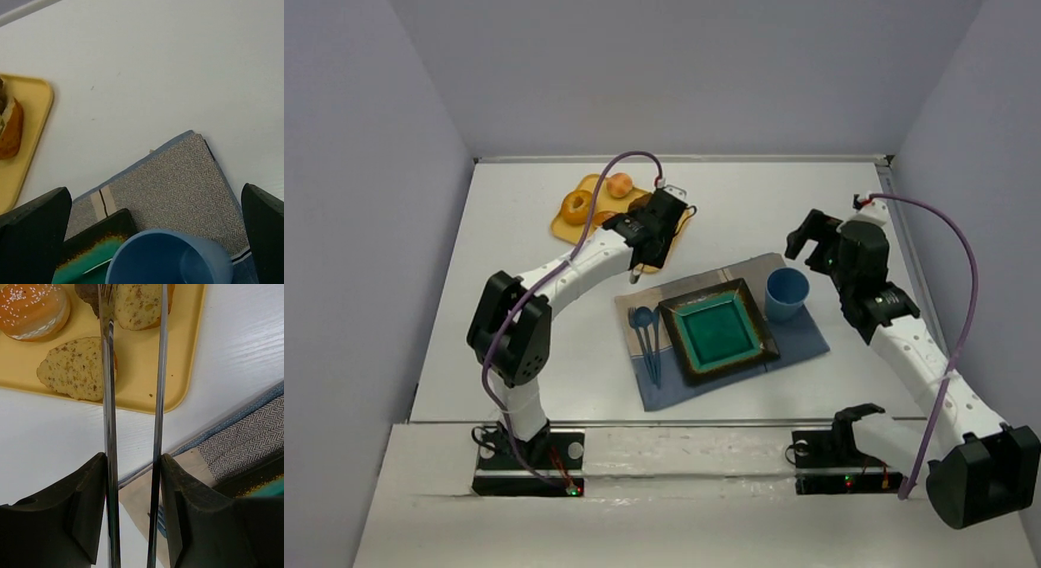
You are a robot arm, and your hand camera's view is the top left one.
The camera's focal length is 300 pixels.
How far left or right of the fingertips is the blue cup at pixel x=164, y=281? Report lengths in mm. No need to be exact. right: 4
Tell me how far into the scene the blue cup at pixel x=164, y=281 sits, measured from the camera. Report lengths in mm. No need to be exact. 288
